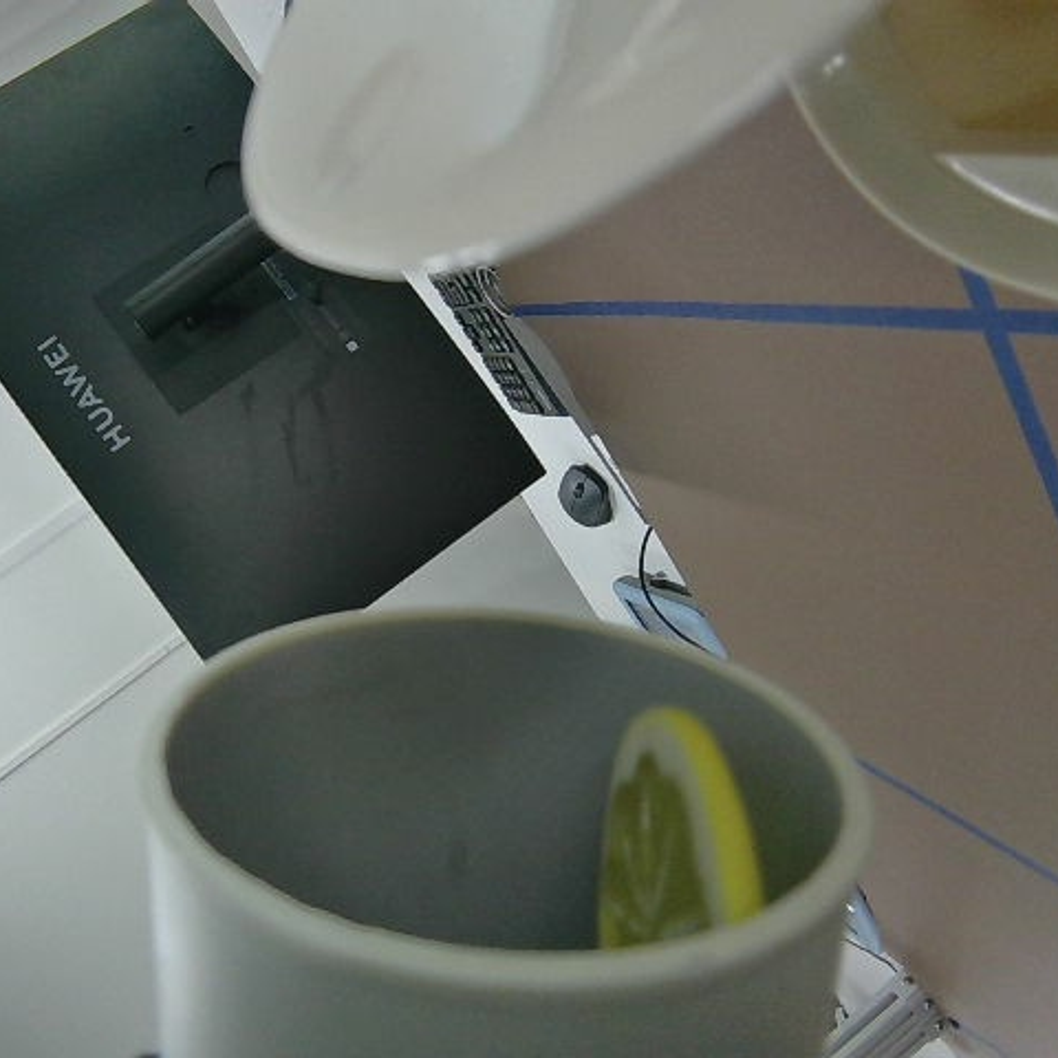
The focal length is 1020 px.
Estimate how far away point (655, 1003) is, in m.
0.085
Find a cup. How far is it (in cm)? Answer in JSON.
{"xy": [373, 787], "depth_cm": 15.0}
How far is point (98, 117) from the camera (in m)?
0.846
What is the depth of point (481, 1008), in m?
0.085
